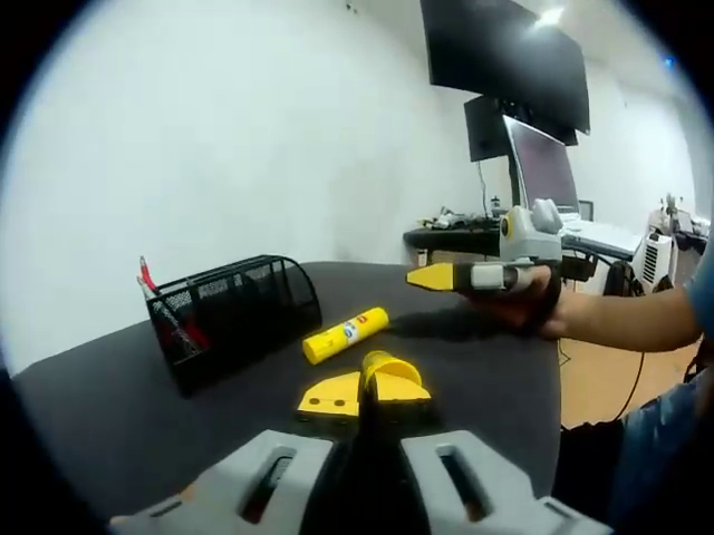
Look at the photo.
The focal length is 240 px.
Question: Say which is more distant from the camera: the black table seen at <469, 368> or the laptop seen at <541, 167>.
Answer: The laptop.

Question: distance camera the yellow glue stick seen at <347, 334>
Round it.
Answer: About 10 inches.

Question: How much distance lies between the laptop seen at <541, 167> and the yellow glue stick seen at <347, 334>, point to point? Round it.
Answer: About 23 inches.

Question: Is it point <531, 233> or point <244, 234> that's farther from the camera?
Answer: Point <244, 234>.

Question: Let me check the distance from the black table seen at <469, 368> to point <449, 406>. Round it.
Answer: About 2 inches.

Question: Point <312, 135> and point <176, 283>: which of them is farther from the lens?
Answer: Point <312, 135>.

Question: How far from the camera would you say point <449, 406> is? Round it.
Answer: About 6 inches.

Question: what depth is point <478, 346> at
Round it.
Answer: About 9 inches.

